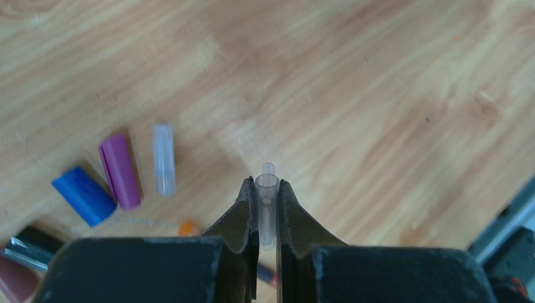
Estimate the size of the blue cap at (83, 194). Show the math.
True size ≈ 3.0 cm
Edges: (65, 173), (105, 218)
Size in pixels = √((105 - 65)² + (218 - 173)²) = 60 px
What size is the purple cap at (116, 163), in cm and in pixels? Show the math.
True size ≈ 4.1 cm
Edges: (110, 137), (128, 209)
Size in pixels = √((128 - 110)² + (209 - 137)²) = 74 px
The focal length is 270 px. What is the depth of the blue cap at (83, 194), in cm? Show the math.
Depth = focal length × true size / size in pixels = 270 × 3.0 / 60 = 13.5 cm
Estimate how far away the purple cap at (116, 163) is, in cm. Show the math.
Depth = focal length × true size / size in pixels = 270 × 4.1 / 74 = 15.0 cm
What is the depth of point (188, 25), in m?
0.157
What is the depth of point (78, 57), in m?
0.141
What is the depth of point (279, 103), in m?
0.184
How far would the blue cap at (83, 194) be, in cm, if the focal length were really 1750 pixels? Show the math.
Depth = focal length × true size / size in pixels = 1750 × 3.0 / 60 = 87.5 cm
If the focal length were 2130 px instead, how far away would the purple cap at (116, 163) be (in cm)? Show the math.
Depth = focal length × true size / size in pixels = 2130 × 4.1 / 74 = 118.0 cm
